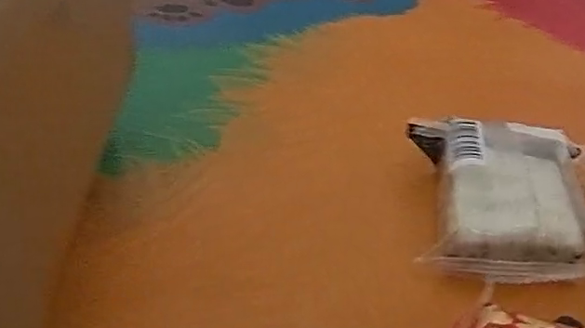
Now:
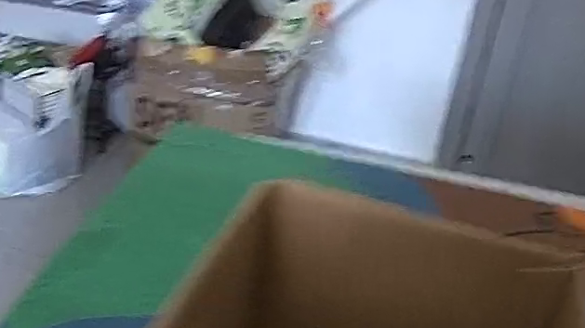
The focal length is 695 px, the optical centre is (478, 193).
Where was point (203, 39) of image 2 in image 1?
out of view
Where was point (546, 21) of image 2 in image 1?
out of view
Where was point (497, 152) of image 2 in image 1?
out of view
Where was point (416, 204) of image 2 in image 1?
out of view
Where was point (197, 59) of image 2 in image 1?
out of view
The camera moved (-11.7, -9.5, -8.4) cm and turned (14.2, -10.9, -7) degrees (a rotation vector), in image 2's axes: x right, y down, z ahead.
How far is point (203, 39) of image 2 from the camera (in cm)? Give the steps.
Match in image 1: out of view, so can't triangulate
Depth by eye ≈ 158.2 cm
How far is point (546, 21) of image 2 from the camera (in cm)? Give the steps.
Match in image 1: out of view, so can't triangulate
Depth by eye ≈ 191.3 cm
